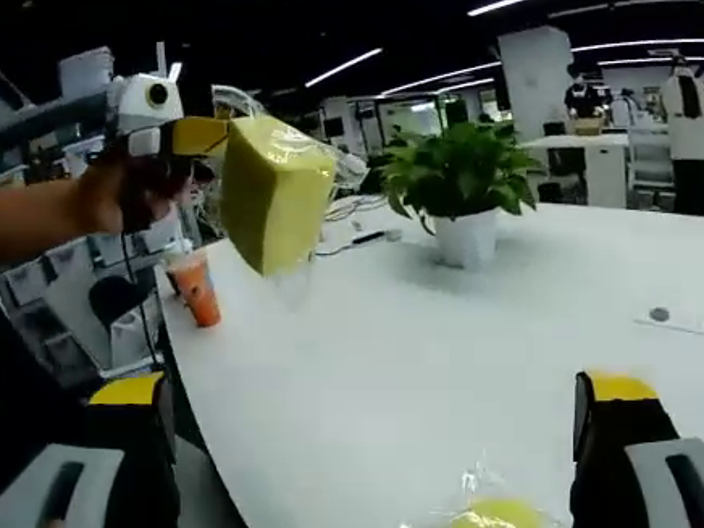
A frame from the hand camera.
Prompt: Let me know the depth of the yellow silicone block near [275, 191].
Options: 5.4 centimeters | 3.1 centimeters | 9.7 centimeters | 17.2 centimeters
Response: 17.2 centimeters

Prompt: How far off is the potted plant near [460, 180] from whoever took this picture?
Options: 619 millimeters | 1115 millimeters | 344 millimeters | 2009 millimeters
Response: 619 millimeters

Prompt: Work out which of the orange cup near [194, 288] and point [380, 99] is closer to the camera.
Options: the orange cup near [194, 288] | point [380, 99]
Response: the orange cup near [194, 288]

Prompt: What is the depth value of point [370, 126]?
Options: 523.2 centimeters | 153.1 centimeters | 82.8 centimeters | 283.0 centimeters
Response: 523.2 centimeters

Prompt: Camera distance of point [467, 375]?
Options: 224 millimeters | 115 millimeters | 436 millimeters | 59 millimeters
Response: 436 millimeters

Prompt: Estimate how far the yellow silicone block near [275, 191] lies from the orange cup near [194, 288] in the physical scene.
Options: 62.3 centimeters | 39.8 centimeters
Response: 62.3 centimeters

